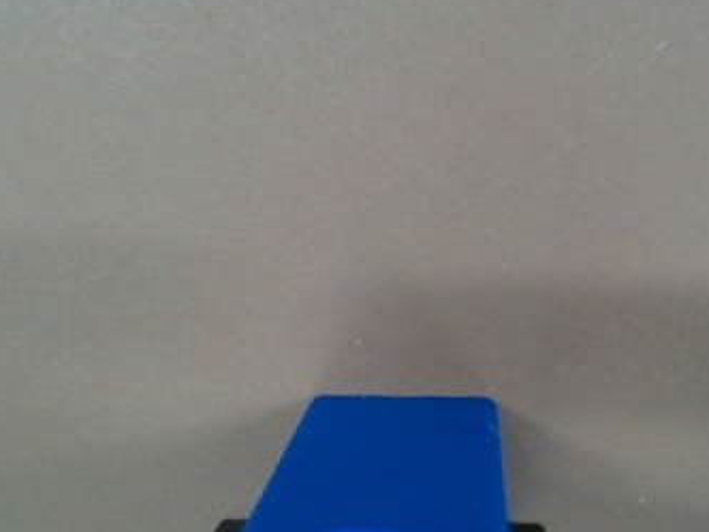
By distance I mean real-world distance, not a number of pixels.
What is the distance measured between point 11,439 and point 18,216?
0.180 feet

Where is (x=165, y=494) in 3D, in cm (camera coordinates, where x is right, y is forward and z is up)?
(-4.6, 20.8, -5.6)

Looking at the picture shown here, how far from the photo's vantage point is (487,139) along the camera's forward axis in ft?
0.597

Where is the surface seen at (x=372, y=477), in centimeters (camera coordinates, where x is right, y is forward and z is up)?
(0.4, 15.3, -3.9)

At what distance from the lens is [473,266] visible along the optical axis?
0.615ft

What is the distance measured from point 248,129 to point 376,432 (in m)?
0.073

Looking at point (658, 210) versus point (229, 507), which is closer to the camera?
point (658, 210)

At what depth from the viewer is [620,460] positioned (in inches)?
7.53

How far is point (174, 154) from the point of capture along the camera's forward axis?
192 mm

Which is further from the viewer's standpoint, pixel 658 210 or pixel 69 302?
pixel 69 302

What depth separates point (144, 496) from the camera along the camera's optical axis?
0.683 ft

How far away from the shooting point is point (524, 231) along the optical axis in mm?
185

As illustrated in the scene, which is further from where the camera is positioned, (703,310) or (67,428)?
(67,428)

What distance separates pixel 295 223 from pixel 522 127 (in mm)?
56

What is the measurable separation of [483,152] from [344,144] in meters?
0.031

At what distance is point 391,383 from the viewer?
7.69 inches

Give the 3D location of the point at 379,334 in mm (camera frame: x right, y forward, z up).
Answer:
(6, 193, -16)

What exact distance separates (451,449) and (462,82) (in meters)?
0.079

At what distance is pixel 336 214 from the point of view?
18.9 cm

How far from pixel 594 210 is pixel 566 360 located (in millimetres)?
36

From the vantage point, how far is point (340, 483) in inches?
5.89
